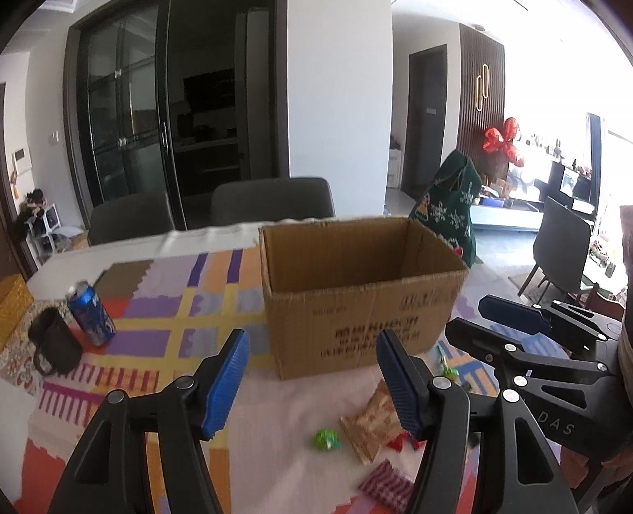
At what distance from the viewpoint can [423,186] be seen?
3.083 meters

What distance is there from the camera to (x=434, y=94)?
96.93 inches

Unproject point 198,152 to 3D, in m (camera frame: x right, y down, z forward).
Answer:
(-1.531, -1.382, 2.840)

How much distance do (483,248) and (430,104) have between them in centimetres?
200.4

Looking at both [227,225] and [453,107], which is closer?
[227,225]

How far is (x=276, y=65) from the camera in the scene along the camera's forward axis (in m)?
1.029

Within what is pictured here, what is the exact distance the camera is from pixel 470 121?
1.922 meters

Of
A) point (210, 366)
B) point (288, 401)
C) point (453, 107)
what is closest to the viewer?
point (210, 366)

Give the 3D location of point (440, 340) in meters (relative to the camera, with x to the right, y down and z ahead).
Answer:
(0.194, 0.127, 0.345)

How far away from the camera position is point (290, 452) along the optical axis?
21.1 cm

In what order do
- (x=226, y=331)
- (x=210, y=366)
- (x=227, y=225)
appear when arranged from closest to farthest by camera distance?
1. (x=210, y=366)
2. (x=226, y=331)
3. (x=227, y=225)

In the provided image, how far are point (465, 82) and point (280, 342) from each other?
108.66 inches

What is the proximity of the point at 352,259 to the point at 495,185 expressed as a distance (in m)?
2.666

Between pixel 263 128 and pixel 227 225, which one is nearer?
pixel 227 225

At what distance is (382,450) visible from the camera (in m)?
0.211

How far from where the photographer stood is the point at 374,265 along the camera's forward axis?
0.397 meters

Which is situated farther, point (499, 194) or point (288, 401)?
point (499, 194)

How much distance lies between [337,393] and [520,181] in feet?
11.024

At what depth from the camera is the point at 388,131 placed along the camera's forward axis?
4.301ft

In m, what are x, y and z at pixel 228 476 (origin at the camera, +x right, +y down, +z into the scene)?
(-0.092, 0.229, 0.177)

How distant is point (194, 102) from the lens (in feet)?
8.610

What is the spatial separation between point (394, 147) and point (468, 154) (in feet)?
4.384

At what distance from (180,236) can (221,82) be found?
3.037m
